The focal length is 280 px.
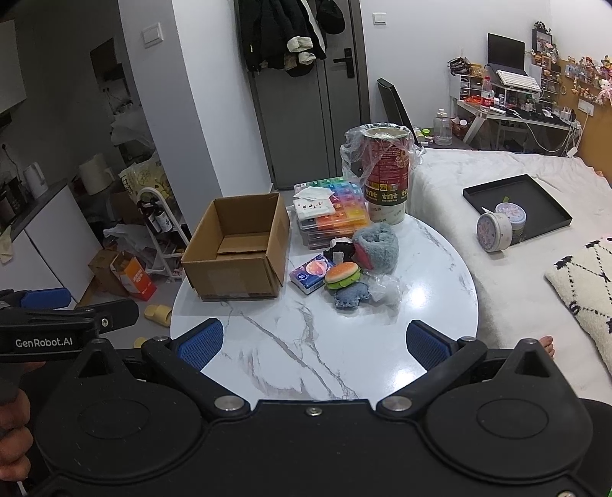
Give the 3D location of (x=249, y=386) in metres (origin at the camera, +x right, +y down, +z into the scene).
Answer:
(-0.093, 0.192, 0.370)

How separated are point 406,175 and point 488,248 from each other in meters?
0.518

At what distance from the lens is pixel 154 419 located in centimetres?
4.5

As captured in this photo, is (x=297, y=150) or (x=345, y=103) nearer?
(x=345, y=103)

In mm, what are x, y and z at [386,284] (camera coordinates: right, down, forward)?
(111, 50, 428)

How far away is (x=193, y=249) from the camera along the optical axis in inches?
19.09

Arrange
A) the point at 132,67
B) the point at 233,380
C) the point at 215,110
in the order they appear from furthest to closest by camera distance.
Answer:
the point at 215,110 > the point at 132,67 > the point at 233,380

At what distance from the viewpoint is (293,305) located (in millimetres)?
474

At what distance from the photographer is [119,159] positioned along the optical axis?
1830 mm

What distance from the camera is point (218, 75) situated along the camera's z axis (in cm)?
114.5

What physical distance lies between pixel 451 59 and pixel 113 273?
2.541 m

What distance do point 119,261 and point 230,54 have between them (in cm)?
133.3

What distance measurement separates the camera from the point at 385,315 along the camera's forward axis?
435mm

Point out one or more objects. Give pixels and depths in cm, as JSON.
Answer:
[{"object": "plush burger", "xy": [342, 274], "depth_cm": 45.8}, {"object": "purple tissue pack", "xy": [308, 277], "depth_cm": 48.9}, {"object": "black-and-white plush", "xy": [339, 247], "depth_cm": 51.4}, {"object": "round white marble table", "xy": [325, 344], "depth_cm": 41.1}, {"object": "grey-blue plush", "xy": [377, 245], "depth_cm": 47.0}, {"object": "plastic bag", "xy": [356, 157], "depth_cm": 52.7}]

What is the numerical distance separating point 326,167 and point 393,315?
183.7 centimetres

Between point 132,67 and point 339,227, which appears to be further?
point 132,67

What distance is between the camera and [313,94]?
172.6 centimetres

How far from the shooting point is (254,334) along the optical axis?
0.438m
